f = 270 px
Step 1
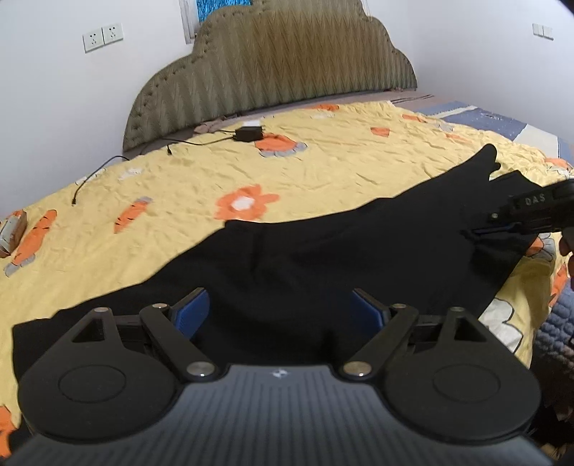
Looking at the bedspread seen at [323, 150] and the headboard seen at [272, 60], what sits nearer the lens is the bedspread.
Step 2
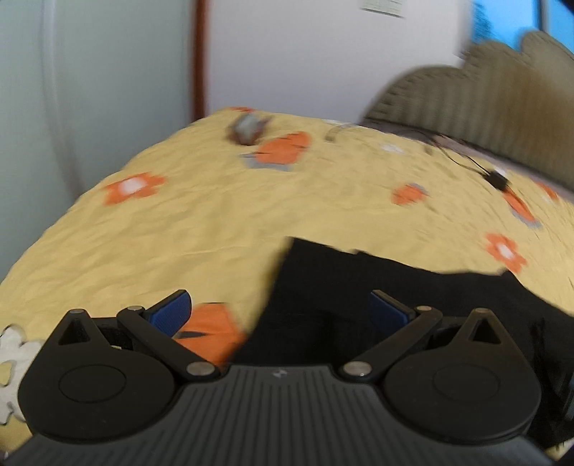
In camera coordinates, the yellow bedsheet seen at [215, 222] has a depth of 30.5 cm.
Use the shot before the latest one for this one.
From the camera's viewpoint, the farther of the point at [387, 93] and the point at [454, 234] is the point at [387, 93].
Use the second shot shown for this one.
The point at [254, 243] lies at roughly 28.4 cm from the camera.
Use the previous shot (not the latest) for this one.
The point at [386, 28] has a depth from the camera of 141.2 cm.
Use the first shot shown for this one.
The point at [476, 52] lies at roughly 118.8 cm from the camera.
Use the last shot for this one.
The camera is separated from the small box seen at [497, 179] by 52.4 cm.
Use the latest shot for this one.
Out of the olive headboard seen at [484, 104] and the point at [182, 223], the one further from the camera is the olive headboard seen at [484, 104].
